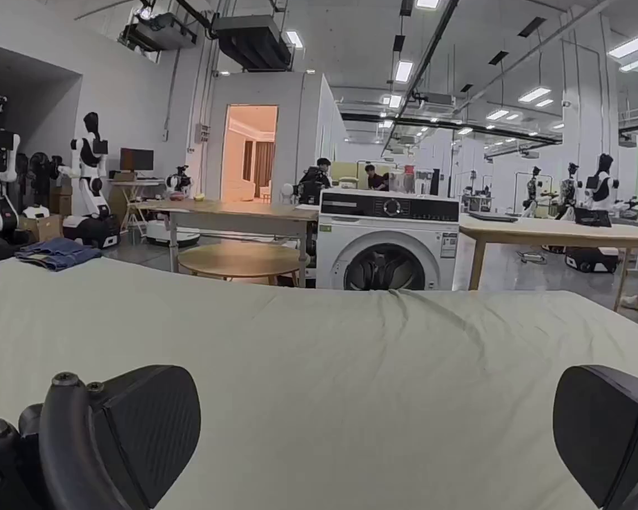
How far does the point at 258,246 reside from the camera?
6.946 feet

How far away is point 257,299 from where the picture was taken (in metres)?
0.831

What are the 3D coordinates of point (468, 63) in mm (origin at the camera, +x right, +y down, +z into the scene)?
(4239, -5573, 7339)

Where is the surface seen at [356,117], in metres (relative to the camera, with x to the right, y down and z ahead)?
(0.905, -3.540, 7.587)

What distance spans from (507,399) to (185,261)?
5.214 ft

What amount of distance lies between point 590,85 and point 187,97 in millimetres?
8153

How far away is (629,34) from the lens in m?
3.429

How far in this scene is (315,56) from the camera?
7918 millimetres

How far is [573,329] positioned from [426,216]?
0.745 m

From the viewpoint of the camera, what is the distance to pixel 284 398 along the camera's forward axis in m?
0.431

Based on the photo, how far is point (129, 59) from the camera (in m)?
4.336

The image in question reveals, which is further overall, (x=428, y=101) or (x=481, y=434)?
(x=428, y=101)

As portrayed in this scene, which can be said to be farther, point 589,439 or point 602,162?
point 602,162

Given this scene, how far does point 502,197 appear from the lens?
647.8cm

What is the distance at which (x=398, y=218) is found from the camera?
4.021ft

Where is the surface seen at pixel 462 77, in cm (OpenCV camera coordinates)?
(410.0, -520.9, 759.1)

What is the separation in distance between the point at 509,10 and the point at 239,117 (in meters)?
6.617

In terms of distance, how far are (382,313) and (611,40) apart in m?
8.160

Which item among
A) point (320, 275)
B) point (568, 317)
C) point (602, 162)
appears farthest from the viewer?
point (602, 162)

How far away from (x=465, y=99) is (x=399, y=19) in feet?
9.616

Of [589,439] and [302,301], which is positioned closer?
[589,439]

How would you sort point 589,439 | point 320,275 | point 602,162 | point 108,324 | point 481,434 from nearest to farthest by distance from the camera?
point 589,439 < point 481,434 < point 108,324 < point 320,275 < point 602,162

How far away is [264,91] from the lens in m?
5.867
